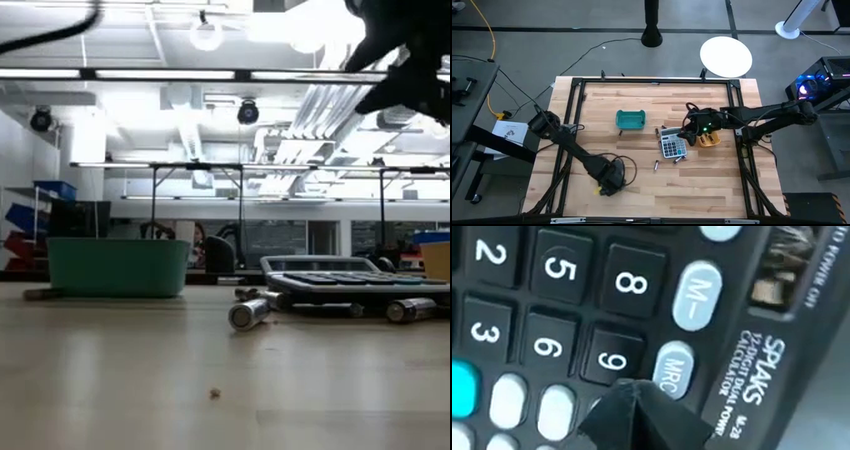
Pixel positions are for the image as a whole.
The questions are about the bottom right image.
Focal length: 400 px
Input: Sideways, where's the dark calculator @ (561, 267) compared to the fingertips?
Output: Measured sideways from the fingers, the position of the dark calculator @ (561, 267) is 2.0cm to the left.
